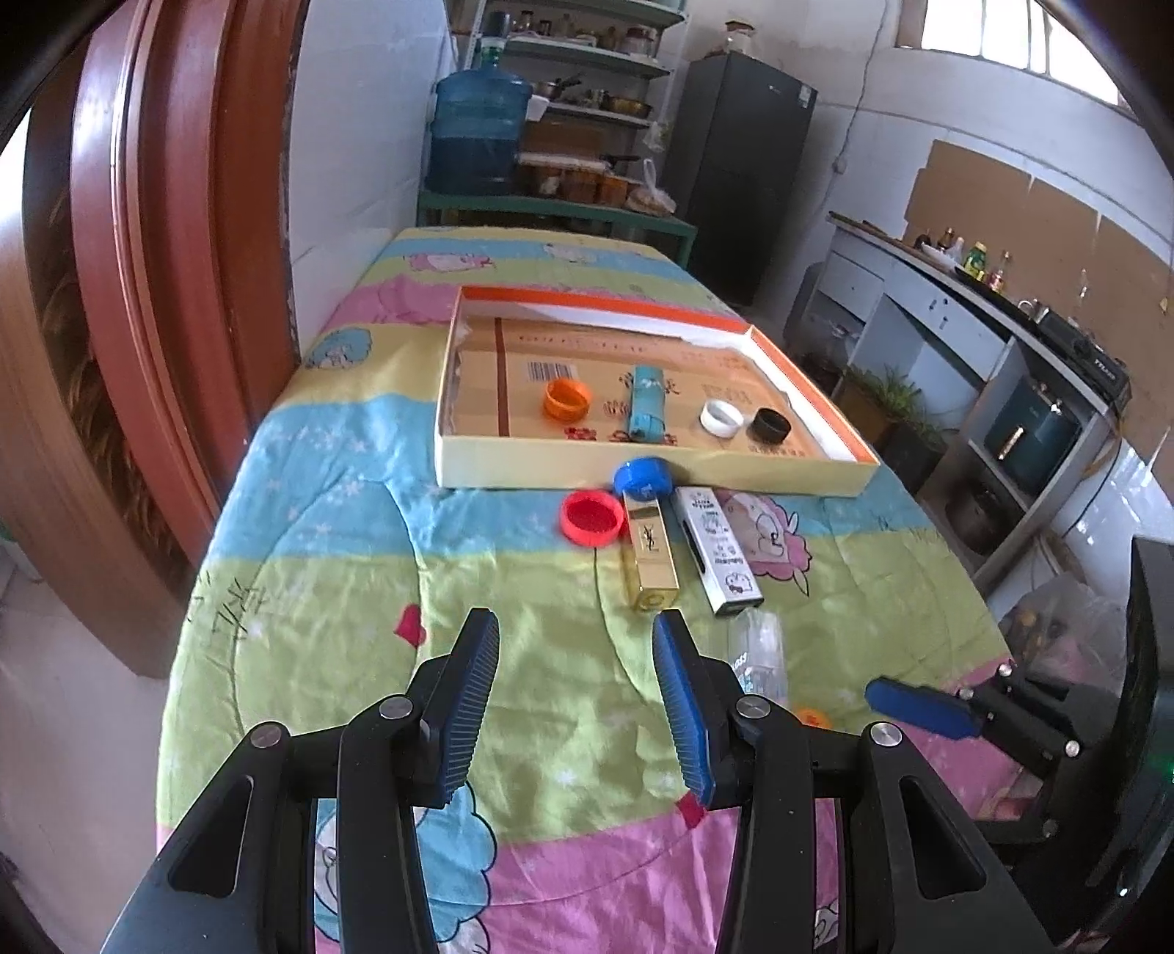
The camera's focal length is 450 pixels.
Were this image turned on its side counterclockwise, would the red cap at (591,518) be shown below or above the black cap at (770,426)?

below

If the orange cap at (567,398) were moved slightly leftward in the frame, would it get farther from the black cap at (770,426) in the image?

yes

